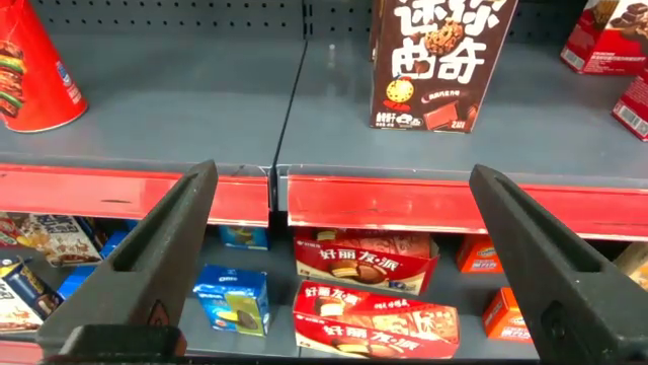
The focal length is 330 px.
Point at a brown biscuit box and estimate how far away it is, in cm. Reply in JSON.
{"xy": [441, 35], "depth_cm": 24.6}
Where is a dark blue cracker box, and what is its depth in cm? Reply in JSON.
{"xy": [230, 289], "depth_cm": 50.2}
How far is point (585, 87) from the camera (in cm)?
36.4
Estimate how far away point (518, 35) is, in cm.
46.6
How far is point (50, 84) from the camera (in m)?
0.296
